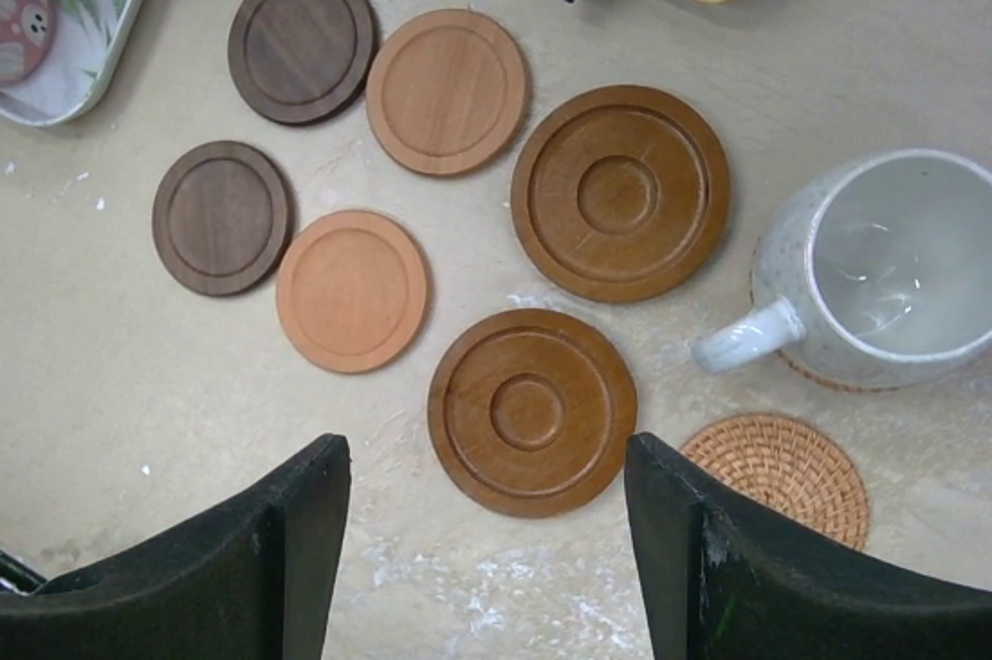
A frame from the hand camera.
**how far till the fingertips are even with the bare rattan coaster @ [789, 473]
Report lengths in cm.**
9.7cm.

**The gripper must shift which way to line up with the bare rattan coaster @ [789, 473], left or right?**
Right.

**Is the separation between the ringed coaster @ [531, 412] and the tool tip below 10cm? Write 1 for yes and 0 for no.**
0

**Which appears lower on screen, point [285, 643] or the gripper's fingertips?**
Point [285, 643].

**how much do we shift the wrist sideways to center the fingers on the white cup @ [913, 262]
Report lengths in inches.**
Right 7.7in.

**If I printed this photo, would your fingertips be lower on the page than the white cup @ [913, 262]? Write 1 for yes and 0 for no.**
1.

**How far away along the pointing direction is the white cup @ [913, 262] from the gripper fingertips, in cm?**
15.8cm.

